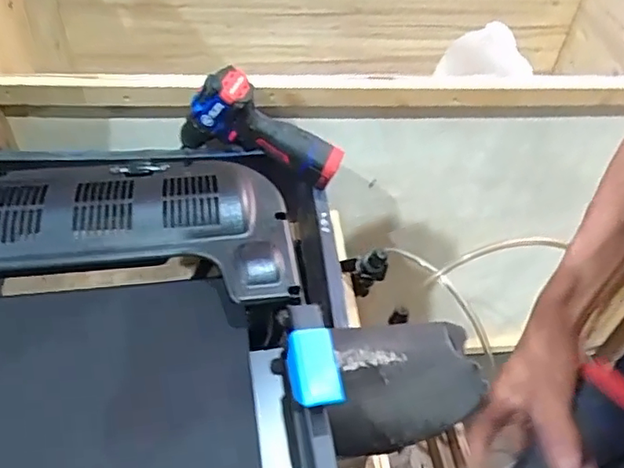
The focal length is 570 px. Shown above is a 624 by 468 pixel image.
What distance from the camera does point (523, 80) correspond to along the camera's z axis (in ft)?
2.713

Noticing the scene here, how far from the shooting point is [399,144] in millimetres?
916

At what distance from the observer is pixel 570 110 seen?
0.874m

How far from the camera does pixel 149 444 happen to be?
1.625ft

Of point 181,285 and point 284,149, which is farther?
point 284,149

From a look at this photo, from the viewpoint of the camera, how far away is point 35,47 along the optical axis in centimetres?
109.8

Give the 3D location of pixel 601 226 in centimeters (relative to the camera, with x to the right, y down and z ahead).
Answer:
(24.8, -0.6, 49.0)

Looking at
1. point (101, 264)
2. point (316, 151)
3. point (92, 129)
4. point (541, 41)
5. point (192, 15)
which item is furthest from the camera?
point (541, 41)

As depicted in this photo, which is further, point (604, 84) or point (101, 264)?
point (604, 84)

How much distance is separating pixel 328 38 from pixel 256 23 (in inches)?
7.52

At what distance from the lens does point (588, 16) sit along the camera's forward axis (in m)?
1.369

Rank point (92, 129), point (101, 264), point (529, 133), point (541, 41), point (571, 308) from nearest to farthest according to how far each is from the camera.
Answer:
point (101, 264) < point (571, 308) < point (92, 129) < point (529, 133) < point (541, 41)

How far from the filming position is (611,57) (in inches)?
53.22

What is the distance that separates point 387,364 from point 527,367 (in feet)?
0.441

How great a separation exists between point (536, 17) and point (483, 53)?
1.205 feet

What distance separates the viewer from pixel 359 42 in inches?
57.34

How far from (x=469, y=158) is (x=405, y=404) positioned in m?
0.613

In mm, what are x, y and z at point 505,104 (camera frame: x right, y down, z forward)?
(285, -191, 845)

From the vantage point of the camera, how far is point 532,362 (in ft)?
1.643

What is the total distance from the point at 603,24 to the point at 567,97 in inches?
25.95

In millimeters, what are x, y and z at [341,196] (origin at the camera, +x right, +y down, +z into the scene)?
(49, -63, 967)

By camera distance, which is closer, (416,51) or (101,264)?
(101,264)

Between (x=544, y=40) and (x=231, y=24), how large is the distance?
0.821 meters
